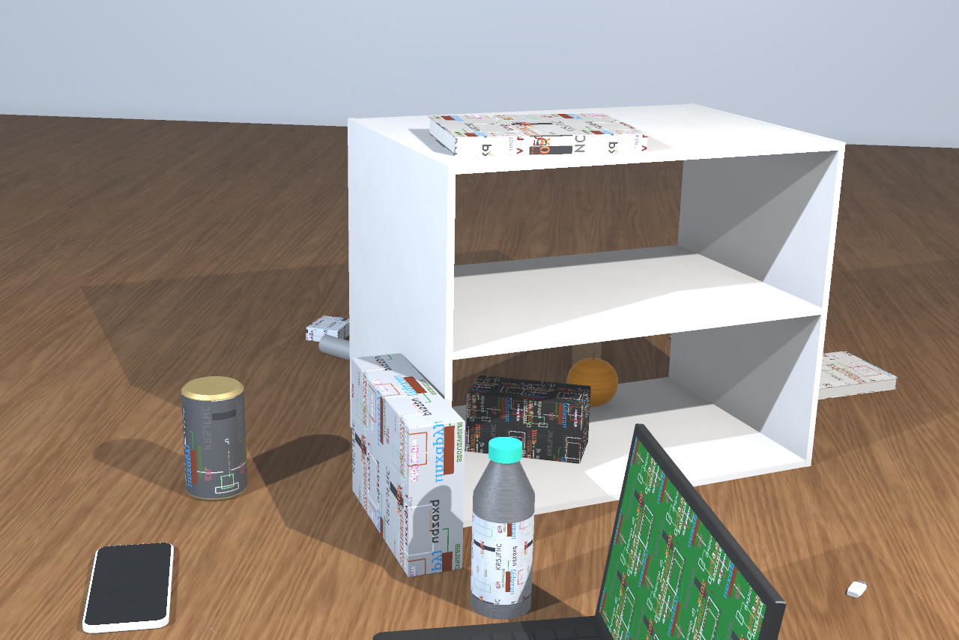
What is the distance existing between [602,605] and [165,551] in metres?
0.43

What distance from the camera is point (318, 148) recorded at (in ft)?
11.33

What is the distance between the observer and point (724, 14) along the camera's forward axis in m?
3.62

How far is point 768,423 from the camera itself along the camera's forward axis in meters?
1.58

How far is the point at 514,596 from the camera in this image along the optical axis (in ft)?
3.84

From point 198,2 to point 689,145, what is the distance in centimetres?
267.7

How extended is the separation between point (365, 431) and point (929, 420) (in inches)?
30.08

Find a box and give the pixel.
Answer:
(408, 463)

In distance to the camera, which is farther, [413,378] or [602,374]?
[602,374]

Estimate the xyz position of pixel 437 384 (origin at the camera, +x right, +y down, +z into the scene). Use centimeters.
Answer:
(-4.3, 6.5, 131.1)

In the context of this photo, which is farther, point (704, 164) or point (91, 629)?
point (704, 164)

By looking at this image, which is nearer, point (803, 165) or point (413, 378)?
point (413, 378)

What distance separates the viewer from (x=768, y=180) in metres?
1.53

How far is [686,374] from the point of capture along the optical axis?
5.694 ft

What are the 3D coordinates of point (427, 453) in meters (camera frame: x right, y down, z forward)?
(-0.049, 0.125, 1.212)

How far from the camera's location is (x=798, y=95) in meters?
3.67

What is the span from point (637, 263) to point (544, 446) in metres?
0.28

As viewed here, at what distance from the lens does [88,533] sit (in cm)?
131.7
